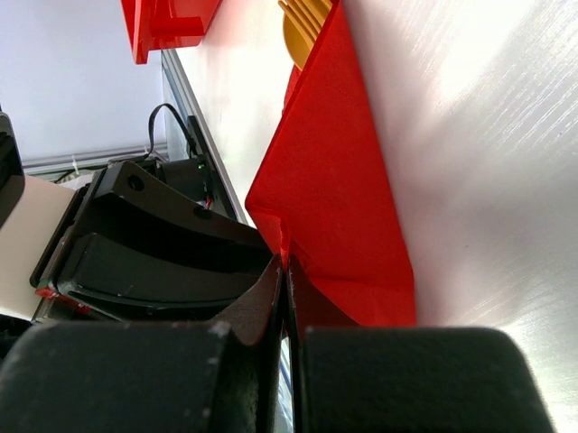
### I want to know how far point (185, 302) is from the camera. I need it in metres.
0.139 m

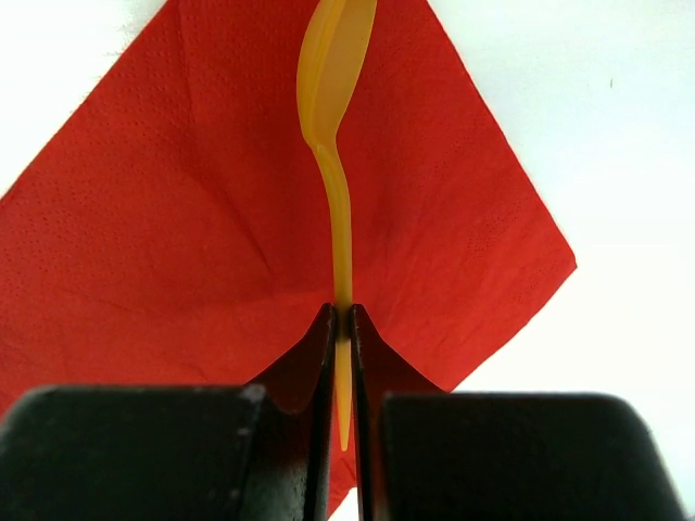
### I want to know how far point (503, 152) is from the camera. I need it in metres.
0.164 m

